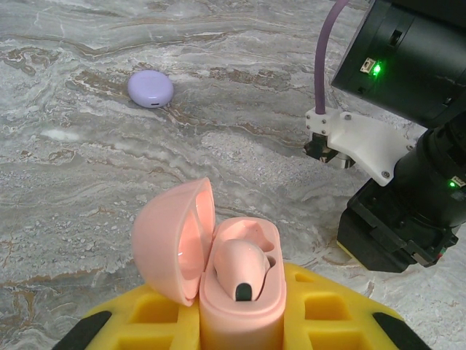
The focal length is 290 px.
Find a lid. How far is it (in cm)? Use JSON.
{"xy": [170, 244], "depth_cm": 5.9}
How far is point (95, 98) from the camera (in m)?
0.309
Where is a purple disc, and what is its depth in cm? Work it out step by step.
Position in the image: (151, 87)
Endpoints: (127, 89), (173, 89)
Apparent span = 173 - 127 = 46 px
Real span ≈ 4.9 cm
Distance = focal length * real span / apparent span = 290 * 4.9 / 46 = 30.9 cm
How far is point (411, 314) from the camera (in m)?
0.256
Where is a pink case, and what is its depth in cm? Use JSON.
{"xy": [241, 310], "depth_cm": 5.9}
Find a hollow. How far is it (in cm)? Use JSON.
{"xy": [255, 235], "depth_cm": 9.2}
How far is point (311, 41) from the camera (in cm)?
49.0
